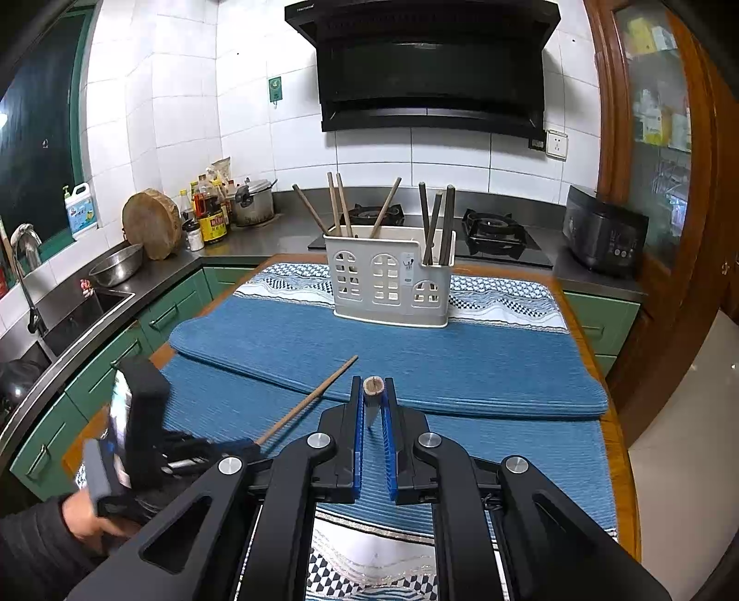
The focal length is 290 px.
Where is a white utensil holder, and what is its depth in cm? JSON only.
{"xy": [381, 282], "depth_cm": 42.6}
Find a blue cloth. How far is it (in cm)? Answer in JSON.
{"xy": [475, 370], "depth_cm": 35.9}
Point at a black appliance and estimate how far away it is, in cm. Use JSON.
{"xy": [606, 236], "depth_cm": 58.8}
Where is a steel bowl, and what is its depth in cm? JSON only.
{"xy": [132, 253], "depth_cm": 80.4}
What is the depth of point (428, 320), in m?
0.442
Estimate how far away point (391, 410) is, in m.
0.098
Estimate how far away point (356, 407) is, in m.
0.100
